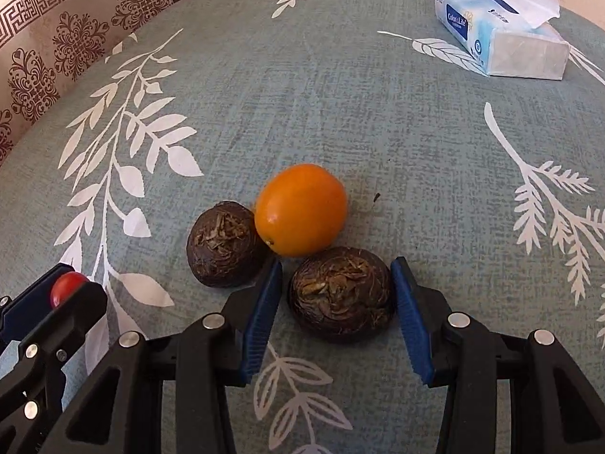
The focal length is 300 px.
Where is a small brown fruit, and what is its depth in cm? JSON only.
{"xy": [340, 289], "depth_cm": 9.9}
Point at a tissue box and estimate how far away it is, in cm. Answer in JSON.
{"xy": [486, 26], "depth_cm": 17.6}
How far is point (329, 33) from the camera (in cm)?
24.8
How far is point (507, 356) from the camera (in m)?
0.06
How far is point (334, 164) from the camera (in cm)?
16.1
